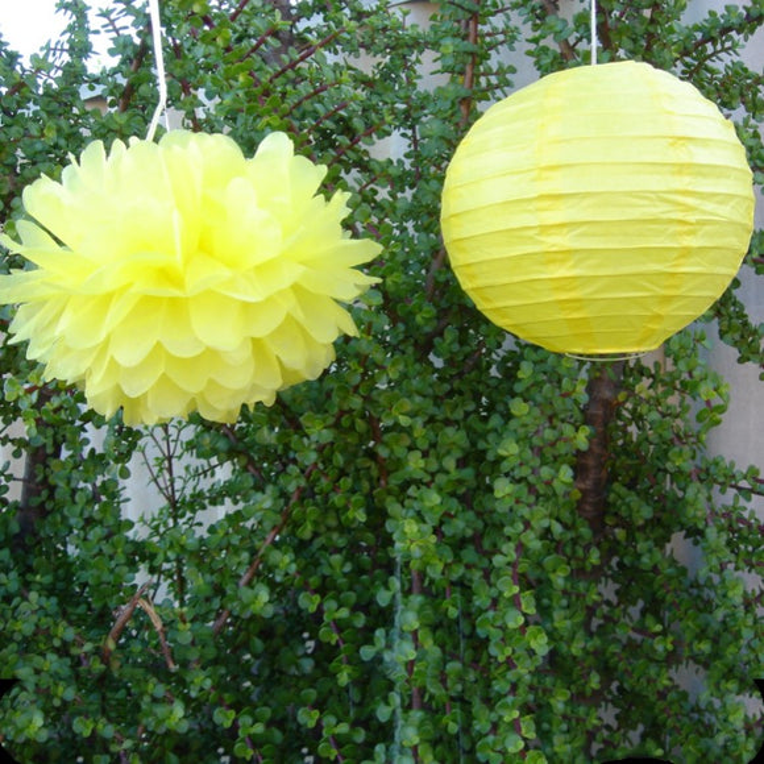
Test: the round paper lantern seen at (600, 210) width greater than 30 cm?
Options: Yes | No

No

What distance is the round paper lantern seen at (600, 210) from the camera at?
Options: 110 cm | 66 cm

110 cm

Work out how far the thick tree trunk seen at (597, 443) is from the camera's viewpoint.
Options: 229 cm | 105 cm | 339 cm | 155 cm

155 cm

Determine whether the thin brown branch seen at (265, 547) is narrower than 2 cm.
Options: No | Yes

Yes

